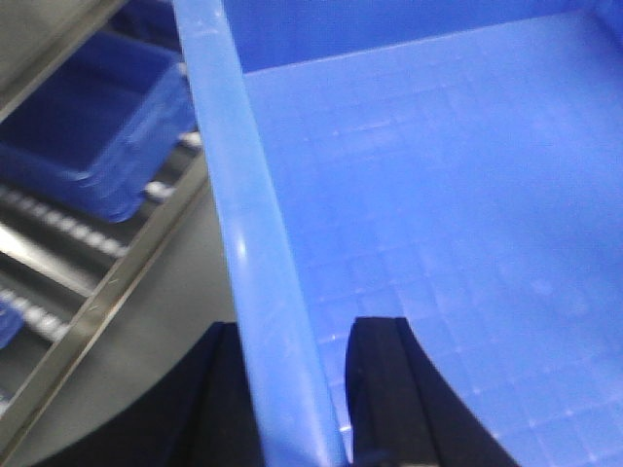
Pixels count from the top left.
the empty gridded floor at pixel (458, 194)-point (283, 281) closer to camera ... Point (283, 281).
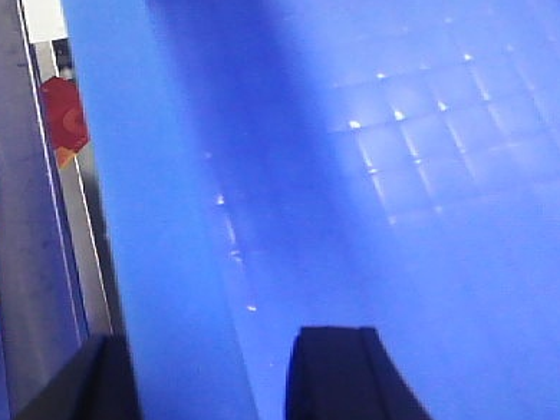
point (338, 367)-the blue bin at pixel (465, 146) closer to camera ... Point (338, 367).
